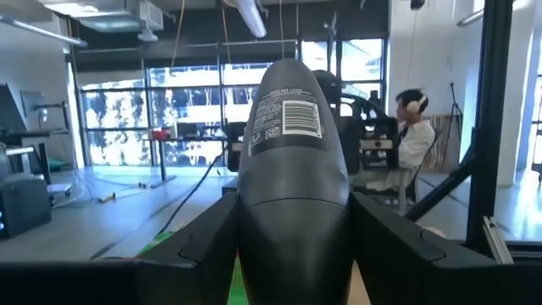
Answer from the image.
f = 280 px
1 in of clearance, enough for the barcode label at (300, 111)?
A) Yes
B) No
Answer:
A)
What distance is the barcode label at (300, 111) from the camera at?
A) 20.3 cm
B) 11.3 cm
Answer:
B)
